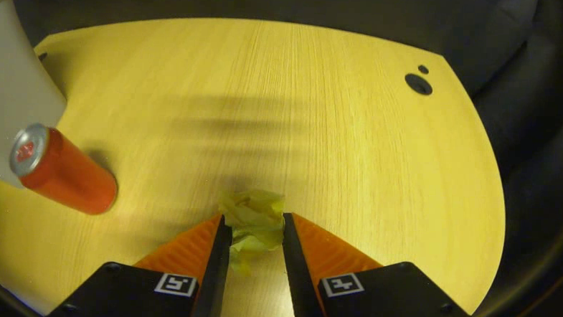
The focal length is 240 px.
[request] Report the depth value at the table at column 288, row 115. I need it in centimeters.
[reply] 22.8
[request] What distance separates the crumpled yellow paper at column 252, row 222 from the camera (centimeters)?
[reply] 13.4
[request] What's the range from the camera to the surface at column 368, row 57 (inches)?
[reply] 11.5
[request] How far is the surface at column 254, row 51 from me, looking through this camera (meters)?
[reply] 0.271
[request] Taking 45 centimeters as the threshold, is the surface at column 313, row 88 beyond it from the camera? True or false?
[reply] False
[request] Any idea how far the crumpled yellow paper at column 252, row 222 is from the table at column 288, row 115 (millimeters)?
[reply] 135
